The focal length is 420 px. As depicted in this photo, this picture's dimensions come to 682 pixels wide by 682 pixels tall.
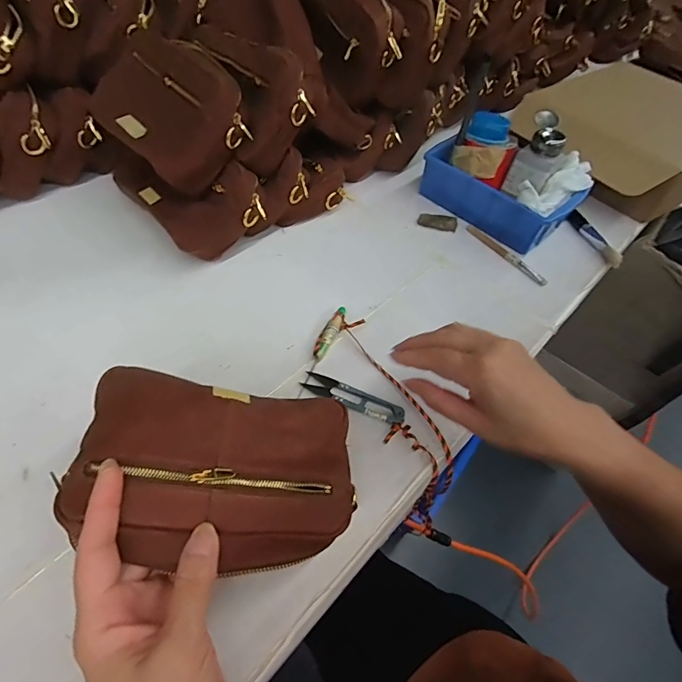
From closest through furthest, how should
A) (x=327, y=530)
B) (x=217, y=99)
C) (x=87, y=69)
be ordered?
(x=327, y=530) < (x=217, y=99) < (x=87, y=69)

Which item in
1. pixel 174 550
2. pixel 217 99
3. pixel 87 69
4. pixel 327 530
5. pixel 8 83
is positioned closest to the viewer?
pixel 174 550

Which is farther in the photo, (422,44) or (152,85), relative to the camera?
(422,44)

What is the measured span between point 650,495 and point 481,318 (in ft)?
0.866

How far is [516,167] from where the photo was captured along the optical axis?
0.571 meters

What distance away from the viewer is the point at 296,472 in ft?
0.950

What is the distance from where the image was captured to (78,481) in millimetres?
255

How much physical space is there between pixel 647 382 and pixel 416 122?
699mm

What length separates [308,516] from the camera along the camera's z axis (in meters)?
0.276

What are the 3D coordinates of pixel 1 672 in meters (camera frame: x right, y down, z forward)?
(-0.207, 0.202, 0.259)

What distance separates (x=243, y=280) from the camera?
510 millimetres

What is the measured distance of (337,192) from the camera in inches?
21.89

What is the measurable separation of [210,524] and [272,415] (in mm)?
83

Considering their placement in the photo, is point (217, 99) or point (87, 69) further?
point (87, 69)

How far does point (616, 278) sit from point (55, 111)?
2.912ft

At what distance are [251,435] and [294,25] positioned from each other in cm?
48.7

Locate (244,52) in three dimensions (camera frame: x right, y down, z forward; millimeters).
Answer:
(-107, -321, 465)

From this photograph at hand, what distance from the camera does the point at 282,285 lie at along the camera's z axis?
1.648 ft

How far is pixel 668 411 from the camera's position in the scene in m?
0.867

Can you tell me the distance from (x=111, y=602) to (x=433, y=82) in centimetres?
65.7

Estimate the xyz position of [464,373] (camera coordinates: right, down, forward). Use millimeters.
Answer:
(84, 22, 285)

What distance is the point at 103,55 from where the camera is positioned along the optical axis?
513mm

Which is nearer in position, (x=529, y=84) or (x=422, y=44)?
(x=422, y=44)
